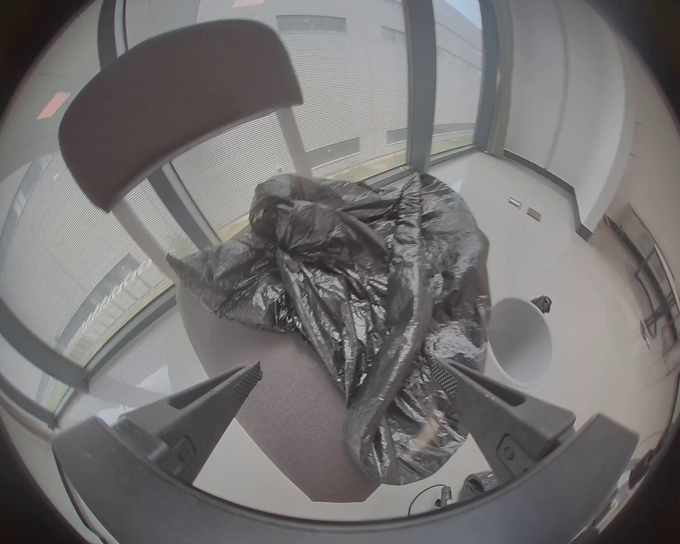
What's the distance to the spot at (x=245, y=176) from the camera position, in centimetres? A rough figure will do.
It's 71 cm away.
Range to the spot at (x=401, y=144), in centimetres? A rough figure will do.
It's about 113 cm away.
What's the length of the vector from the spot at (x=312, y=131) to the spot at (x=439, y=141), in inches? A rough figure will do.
My estimate is 52 in.
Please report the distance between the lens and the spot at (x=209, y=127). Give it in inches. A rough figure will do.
That's 7 in.
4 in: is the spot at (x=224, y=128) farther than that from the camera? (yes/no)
yes
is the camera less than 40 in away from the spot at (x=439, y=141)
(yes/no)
no
